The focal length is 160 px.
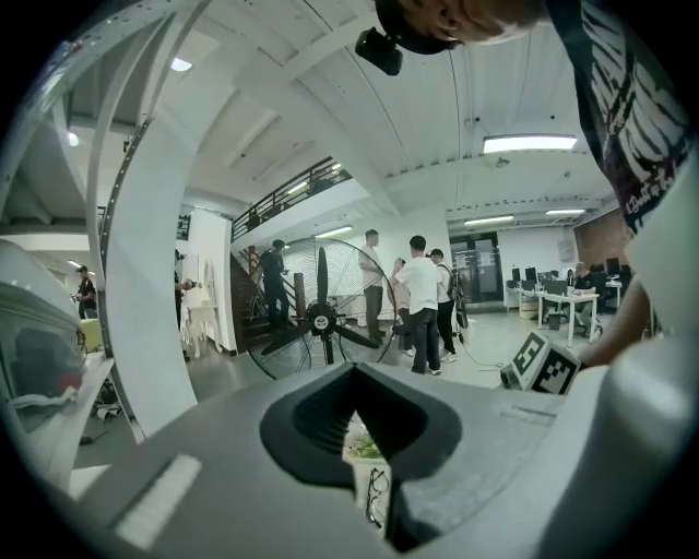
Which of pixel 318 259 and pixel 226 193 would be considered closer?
pixel 318 259

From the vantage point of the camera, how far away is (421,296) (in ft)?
5.88

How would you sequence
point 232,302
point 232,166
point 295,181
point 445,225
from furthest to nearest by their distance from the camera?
point 232,166 → point 295,181 → point 445,225 → point 232,302

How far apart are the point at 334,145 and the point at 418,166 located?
4.368 feet

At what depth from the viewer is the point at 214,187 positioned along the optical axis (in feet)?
13.67

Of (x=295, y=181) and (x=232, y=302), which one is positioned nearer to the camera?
(x=232, y=302)

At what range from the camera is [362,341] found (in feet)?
2.57

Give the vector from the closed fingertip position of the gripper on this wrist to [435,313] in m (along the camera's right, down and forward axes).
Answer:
(0.988, 0.340, 1.691)

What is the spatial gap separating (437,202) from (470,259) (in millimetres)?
2365

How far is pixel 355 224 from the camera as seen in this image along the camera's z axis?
12.137 feet

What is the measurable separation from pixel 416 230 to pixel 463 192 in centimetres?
122.6

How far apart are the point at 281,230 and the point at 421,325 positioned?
3.31 m

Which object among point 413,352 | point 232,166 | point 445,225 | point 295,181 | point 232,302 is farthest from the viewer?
point 232,166

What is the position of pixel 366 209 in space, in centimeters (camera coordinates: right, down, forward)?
(33.0, -150.6, 329.0)

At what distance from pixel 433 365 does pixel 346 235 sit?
310.5 cm

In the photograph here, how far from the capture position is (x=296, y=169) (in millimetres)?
4679

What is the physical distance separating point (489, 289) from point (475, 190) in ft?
10.09

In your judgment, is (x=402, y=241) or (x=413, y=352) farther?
(x=402, y=241)

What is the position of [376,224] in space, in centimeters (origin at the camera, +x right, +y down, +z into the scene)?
(56.6, -125.1, 352.3)

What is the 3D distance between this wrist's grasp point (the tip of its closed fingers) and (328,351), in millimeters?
815

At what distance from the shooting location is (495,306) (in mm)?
3974

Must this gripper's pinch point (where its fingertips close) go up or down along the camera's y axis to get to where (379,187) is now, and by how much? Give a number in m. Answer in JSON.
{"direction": "up", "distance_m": 1.402}

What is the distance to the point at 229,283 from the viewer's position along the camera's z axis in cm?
201.7

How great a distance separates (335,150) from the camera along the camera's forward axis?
141.7cm

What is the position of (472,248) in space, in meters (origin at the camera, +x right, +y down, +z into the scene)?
(3.642, -0.969, 4.246)

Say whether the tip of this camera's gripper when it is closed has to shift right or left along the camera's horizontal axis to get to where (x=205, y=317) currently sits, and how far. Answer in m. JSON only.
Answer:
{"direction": "left", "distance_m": 2.143}

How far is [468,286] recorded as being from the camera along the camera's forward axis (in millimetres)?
4308
